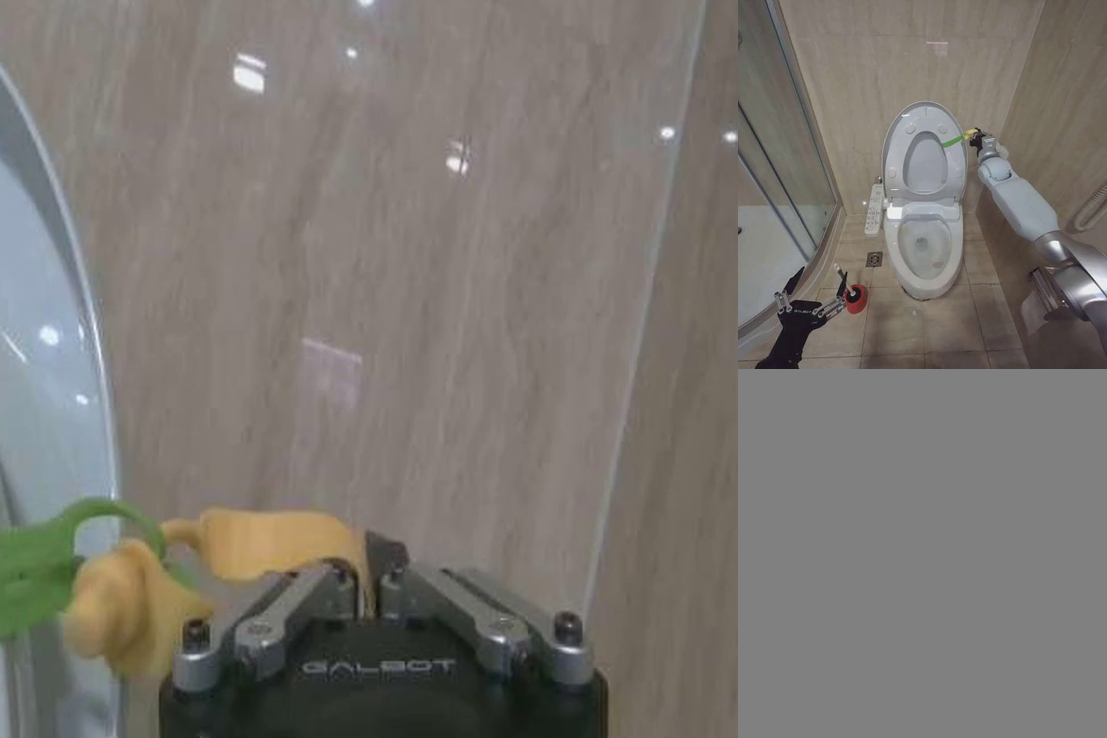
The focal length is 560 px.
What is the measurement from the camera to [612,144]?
1.597 ft

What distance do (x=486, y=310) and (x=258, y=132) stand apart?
21.9cm

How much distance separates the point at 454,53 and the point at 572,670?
1.393ft

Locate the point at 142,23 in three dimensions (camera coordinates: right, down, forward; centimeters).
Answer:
(-18.1, -20.7, 43.4)

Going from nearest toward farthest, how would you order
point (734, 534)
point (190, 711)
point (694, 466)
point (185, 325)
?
1. point (190, 711)
2. point (734, 534)
3. point (694, 466)
4. point (185, 325)

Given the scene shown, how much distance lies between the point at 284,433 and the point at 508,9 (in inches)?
12.76

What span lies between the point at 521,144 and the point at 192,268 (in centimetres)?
28.7

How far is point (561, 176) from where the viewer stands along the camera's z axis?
48.2cm

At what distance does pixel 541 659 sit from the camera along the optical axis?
12.5 centimetres

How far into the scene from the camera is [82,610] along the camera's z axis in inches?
4.89

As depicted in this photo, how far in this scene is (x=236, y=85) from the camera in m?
0.45

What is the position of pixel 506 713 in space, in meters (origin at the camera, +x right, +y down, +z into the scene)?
(0.030, 0.056, 0.119)

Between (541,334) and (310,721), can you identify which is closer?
(310,721)

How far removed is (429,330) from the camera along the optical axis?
47.2 centimetres

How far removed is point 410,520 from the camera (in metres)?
0.47

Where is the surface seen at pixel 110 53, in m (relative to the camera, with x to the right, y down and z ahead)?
(-0.206, -0.188, 0.432)

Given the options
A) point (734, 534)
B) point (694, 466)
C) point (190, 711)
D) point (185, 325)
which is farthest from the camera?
point (185, 325)

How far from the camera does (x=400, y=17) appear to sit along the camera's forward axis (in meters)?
0.46

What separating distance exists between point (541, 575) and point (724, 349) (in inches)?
7.75

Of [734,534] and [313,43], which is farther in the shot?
[313,43]

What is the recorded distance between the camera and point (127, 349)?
440 mm

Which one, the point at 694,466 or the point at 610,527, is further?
the point at 610,527

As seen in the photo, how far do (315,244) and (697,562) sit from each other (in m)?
0.33
